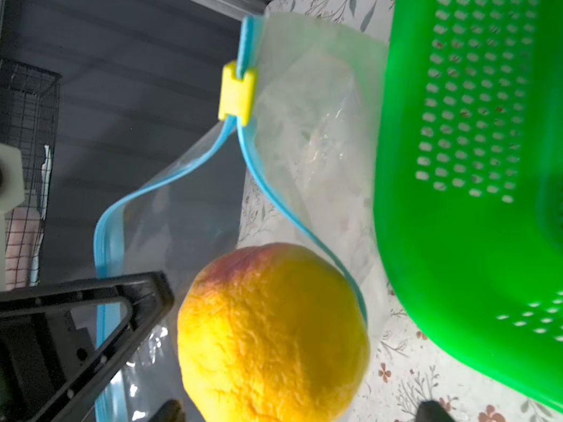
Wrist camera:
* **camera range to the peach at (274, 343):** 11.9cm
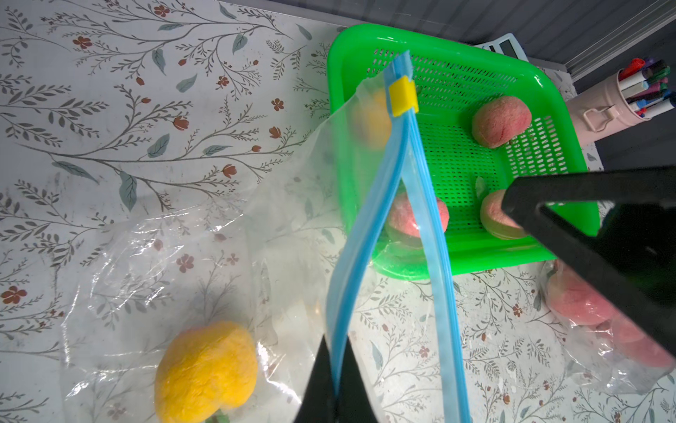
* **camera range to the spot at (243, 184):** 28.2cm
